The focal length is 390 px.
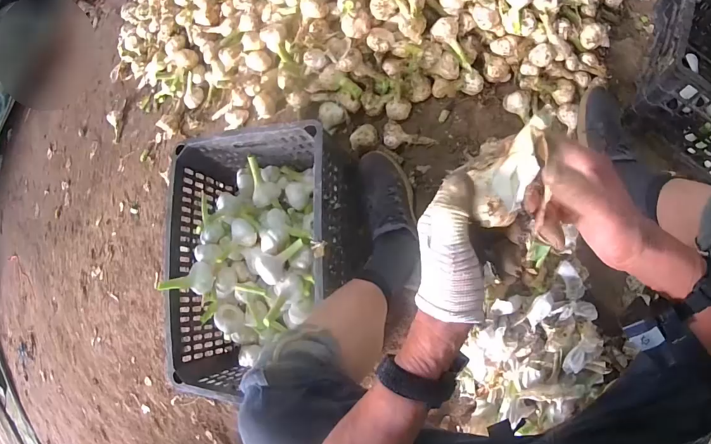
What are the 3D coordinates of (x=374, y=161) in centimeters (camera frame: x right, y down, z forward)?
(3.6, -11.6, 73.8)

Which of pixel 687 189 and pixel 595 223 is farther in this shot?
pixel 687 189

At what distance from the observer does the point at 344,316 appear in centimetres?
47.4

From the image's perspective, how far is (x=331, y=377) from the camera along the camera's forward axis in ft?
1.250

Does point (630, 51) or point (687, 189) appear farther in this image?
point (630, 51)

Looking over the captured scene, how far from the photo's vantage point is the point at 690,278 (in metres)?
0.220

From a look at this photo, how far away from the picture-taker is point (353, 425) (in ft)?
0.967

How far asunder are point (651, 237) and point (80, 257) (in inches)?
53.72

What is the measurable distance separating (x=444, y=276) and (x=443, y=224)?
0.039 metres

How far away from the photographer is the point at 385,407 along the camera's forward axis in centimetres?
28.9

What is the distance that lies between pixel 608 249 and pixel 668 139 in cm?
62.4

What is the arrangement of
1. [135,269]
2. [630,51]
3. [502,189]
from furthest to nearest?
1. [135,269]
2. [630,51]
3. [502,189]

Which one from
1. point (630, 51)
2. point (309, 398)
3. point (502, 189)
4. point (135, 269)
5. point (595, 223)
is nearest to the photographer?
point (595, 223)

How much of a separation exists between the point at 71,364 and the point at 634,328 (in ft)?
4.707

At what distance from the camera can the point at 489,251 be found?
33.2 centimetres

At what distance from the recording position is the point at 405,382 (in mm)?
293

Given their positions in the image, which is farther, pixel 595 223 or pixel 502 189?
pixel 502 189

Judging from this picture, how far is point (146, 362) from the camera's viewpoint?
0.881 meters

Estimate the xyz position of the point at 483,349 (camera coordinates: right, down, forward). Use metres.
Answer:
(0.222, 0.230, 0.641)

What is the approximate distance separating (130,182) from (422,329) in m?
1.004

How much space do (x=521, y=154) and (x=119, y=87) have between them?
131.8 centimetres

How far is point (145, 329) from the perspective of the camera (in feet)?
2.945

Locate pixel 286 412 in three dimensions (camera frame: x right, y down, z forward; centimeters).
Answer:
(-6.7, 17.7, 32.9)
